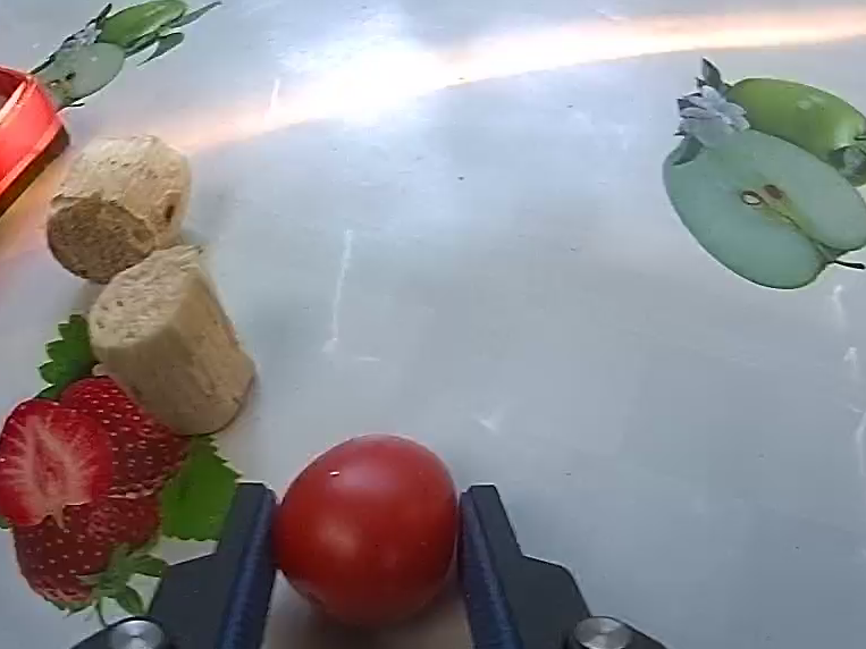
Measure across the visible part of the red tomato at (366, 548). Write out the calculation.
True size ≈ 3.3 cm
Edges: (366, 436), (366, 628)
Size in pixels = 628 − 436 = 192 px
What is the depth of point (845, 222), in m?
0.151
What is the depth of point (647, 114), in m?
0.185
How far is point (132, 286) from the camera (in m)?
0.139
